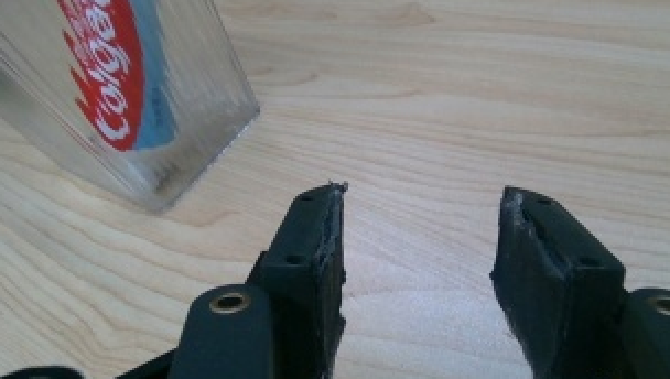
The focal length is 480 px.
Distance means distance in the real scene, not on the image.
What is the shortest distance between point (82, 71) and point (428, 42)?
0.554 ft

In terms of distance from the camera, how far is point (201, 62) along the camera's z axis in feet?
0.744

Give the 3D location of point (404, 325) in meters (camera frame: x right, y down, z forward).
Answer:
(0.024, 0.047, 0.164)

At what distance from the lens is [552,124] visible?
0.663ft

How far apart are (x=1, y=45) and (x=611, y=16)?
26.4 centimetres

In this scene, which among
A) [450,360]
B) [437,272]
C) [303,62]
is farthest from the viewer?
[303,62]

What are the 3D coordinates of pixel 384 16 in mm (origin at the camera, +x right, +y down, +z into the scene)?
(31, -106, 295)

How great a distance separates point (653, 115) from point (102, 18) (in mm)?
221

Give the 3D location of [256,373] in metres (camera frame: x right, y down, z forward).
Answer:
(-0.009, 0.022, 0.058)

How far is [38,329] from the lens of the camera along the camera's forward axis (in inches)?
8.45

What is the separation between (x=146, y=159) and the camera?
8.73 inches

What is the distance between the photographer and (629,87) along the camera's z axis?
0.203m

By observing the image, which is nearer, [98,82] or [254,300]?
[254,300]

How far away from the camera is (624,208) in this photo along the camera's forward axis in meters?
0.166

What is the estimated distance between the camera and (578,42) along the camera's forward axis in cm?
23.1

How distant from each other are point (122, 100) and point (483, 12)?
0.194 m

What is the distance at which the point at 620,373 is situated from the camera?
0.217 feet

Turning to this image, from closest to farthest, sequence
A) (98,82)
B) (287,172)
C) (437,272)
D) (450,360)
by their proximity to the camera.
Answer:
(450,360) < (437,272) < (98,82) < (287,172)

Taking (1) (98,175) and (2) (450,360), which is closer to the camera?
(2) (450,360)

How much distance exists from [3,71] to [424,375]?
17.8 centimetres

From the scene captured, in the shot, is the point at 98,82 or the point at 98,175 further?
the point at 98,175

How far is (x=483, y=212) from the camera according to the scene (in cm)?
18.3

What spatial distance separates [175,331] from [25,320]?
0.078 metres
